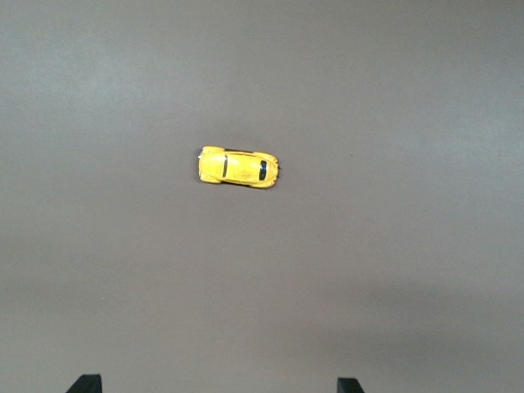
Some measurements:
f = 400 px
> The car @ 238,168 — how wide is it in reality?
4.3 cm
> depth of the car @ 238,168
51.7 cm
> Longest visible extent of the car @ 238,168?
10.7 cm
